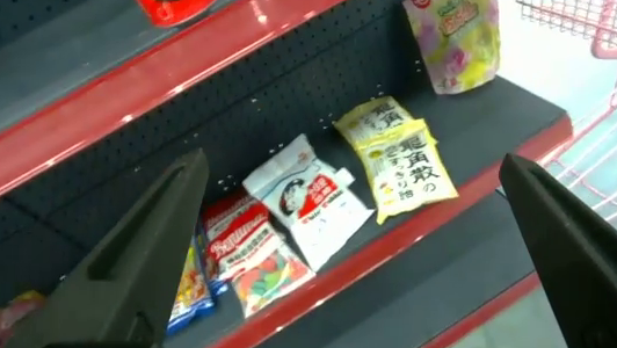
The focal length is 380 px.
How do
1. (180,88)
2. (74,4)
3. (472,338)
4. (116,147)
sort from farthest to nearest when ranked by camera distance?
1. (472,338)
2. (116,147)
3. (74,4)
4. (180,88)

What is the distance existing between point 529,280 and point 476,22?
0.595m

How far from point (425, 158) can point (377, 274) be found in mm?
445

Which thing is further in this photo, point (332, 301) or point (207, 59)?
point (332, 301)

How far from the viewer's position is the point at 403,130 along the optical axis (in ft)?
2.329

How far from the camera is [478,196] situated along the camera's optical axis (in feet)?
2.087

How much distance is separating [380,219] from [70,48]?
1.512ft

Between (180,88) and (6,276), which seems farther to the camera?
(6,276)

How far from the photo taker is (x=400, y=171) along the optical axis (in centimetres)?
64.8

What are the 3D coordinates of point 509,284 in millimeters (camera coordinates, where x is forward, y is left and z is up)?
(861, -466, -257)

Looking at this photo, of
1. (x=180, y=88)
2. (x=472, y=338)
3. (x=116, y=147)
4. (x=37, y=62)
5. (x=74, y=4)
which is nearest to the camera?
(x=180, y=88)

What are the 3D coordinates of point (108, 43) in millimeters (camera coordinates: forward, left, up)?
(365, 183, 120)

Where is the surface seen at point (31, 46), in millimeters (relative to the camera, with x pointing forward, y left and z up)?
(476, 327, 150)

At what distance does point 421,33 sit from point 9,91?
0.620 metres

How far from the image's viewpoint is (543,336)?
0.853 m

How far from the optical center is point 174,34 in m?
0.320

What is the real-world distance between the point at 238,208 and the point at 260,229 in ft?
0.376

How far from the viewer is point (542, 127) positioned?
64.5 cm

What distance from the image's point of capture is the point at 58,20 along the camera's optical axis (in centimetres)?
52.9

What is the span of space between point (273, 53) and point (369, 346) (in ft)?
2.223

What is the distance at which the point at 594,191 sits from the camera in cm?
100.6

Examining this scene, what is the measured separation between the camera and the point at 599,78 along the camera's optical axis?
1.187 m
